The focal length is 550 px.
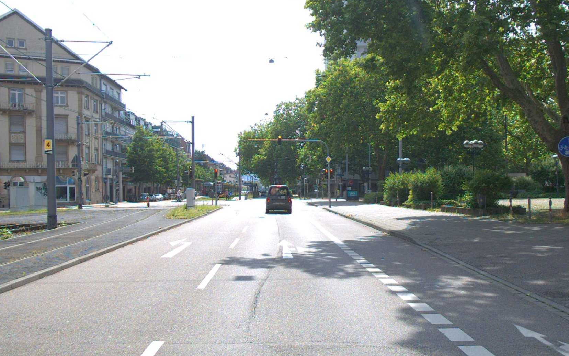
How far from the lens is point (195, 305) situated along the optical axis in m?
7.20

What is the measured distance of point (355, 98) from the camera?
59.7 meters

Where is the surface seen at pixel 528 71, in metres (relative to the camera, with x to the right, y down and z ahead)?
(12.74, -5.28, 28.56)

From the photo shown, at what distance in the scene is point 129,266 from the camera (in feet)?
36.2

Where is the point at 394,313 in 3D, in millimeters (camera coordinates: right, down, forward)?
(1348, 1582, 6723)

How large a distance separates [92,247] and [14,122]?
67.1 m

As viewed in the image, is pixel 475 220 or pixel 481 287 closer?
pixel 481 287

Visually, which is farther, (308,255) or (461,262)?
(308,255)

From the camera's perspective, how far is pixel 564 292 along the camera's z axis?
781 centimetres

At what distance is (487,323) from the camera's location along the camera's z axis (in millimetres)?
6197

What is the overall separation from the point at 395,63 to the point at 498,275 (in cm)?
1553

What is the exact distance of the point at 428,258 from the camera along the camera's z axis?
1256cm

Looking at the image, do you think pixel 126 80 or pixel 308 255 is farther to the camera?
pixel 126 80

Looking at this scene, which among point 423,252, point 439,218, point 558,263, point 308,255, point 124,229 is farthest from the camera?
point 439,218

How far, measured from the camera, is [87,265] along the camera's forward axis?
36.5ft

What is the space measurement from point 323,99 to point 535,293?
5592 cm

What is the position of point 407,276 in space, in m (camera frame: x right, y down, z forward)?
(2.15, 1.65, 9.64)

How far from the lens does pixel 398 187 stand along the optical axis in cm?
4232

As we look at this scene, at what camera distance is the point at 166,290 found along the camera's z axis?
830cm

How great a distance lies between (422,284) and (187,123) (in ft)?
138

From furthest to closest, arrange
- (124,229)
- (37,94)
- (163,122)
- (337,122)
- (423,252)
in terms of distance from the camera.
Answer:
(37,94) > (337,122) > (163,122) > (124,229) > (423,252)

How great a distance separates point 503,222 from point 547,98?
479 inches

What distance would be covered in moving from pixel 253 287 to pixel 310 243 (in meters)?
7.62
